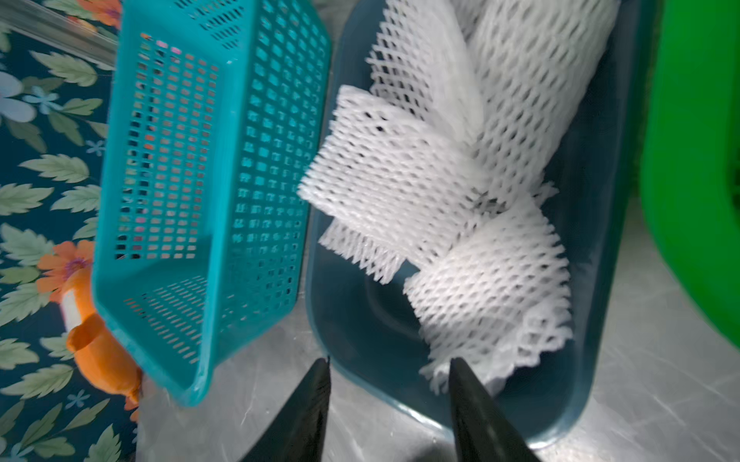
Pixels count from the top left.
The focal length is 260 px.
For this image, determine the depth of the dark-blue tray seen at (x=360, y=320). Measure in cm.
The camera is 21 cm from the dark-blue tray seen at (x=360, y=320).
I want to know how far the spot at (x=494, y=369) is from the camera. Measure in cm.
Close to 14 cm.
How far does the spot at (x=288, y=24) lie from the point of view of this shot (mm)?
212 mm or so.
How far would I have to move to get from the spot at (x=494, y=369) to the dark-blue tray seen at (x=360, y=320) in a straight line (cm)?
It's about 10 cm.
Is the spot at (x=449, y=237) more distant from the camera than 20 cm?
no
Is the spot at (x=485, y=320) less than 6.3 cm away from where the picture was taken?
no
